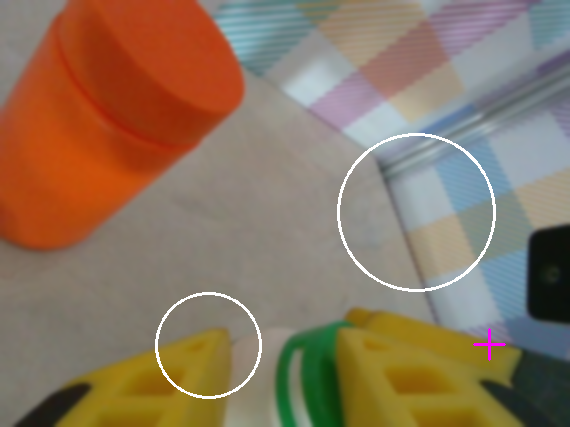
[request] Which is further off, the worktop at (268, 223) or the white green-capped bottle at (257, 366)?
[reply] The worktop.
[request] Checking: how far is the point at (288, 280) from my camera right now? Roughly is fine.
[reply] 27 centimeters.
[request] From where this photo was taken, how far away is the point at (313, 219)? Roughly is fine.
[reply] 35 centimeters.
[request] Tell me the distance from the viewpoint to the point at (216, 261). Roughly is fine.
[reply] 22 centimeters.
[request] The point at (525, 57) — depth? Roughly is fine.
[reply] 47 centimeters.
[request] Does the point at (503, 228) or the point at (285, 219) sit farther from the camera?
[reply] The point at (503, 228).
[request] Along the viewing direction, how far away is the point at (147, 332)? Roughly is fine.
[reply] 17 centimeters.
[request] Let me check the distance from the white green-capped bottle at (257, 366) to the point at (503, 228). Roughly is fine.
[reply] 55 centimeters.
